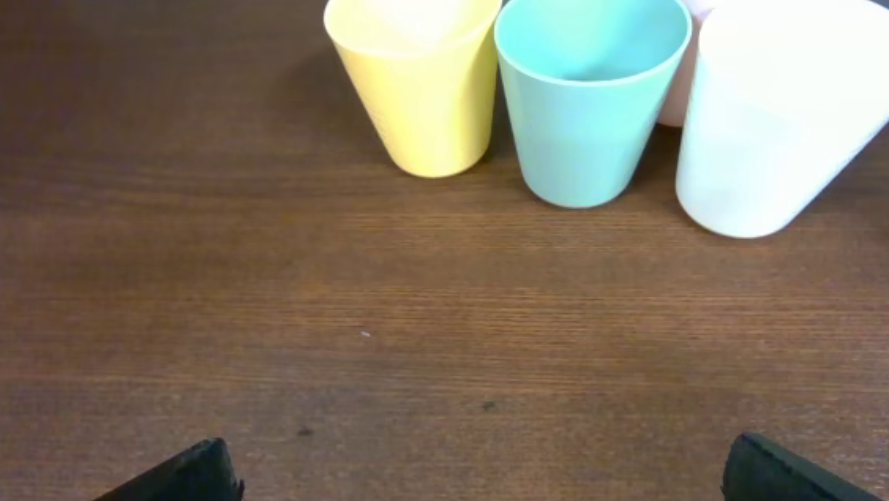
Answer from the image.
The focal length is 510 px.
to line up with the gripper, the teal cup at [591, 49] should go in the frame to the left.
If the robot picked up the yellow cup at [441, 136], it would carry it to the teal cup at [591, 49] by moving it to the right in the frame.
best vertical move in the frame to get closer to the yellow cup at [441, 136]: up
